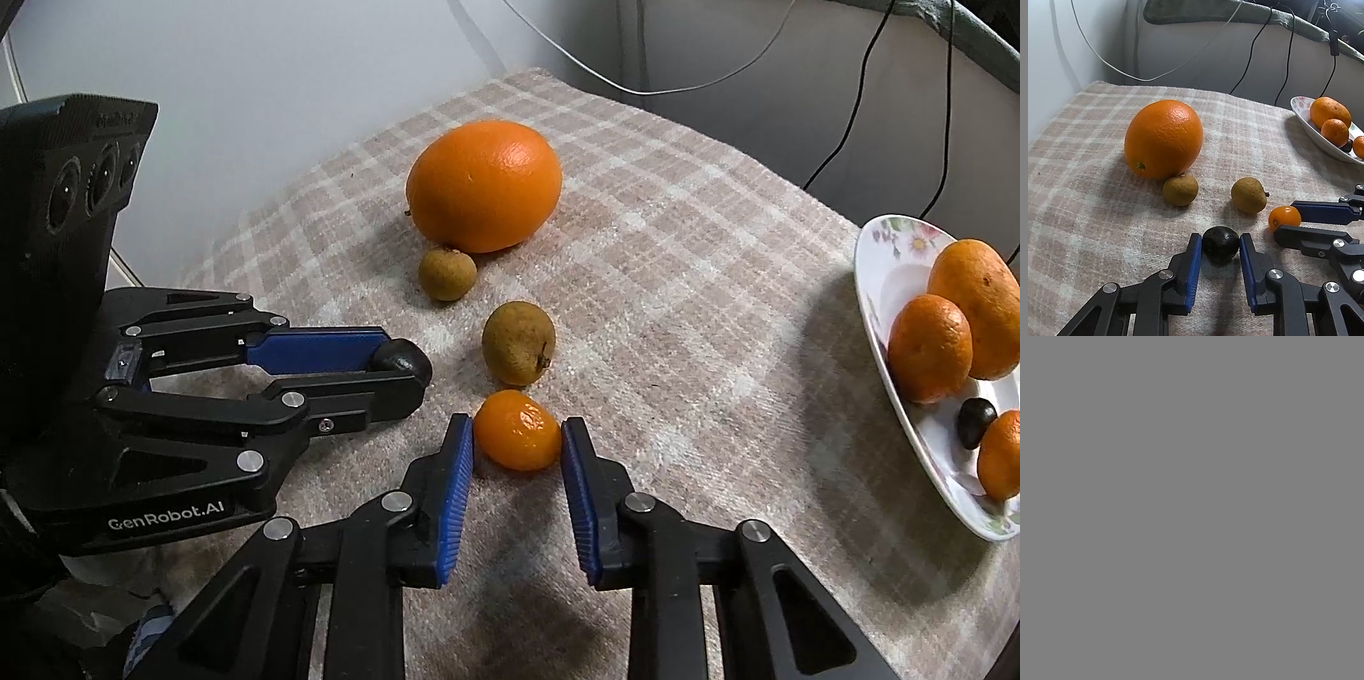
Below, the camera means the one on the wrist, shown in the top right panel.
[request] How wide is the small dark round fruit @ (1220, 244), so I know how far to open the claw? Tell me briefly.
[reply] 2.5cm wide.
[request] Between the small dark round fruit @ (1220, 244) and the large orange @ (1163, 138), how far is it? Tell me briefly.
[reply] Roughly 8.0cm in a straight line.
